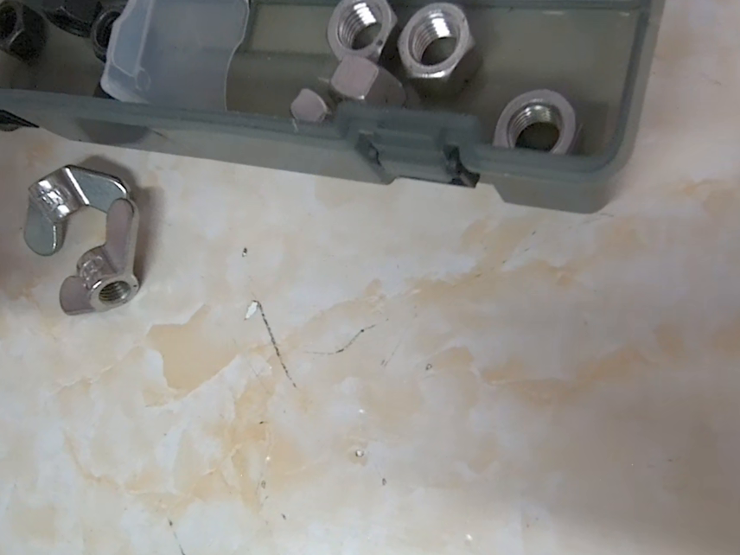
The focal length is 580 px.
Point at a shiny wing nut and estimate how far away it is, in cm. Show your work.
Location: (364, 82)
Edge pixels: (333, 74), (404, 88)
Apparent size = √((404 − 333)² + (88 − 74)²) = 72 px
Actual size ≈ 2.3 cm
Depth = focal length × actual size / apparent size = 580 × 2.3 / 72 = 18.5 cm
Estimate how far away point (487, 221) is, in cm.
19.0
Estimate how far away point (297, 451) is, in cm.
20.7
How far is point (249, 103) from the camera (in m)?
0.224
